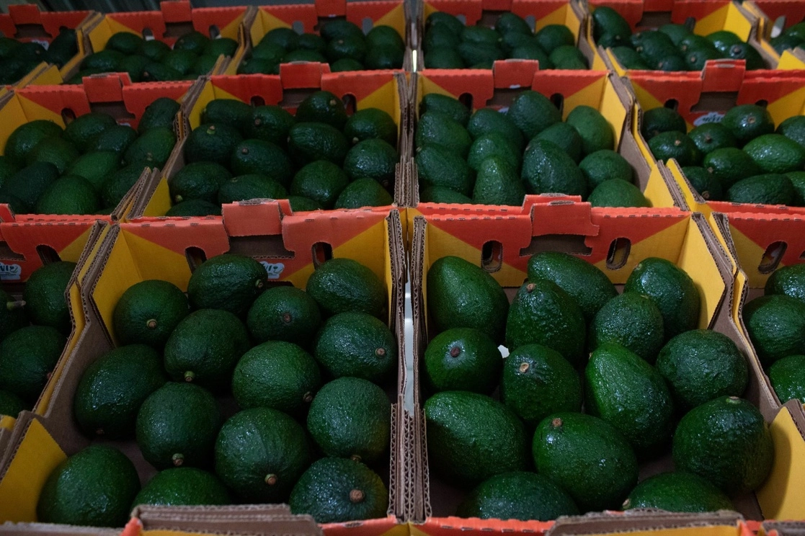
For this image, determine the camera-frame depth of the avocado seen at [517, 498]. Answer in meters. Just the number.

0.665

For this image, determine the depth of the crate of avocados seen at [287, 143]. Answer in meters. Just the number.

1.098

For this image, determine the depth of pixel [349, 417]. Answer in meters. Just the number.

0.717

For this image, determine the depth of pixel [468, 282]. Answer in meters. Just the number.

0.827

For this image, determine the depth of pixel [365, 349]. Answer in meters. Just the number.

0.775

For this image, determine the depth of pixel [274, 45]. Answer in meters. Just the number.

1.348

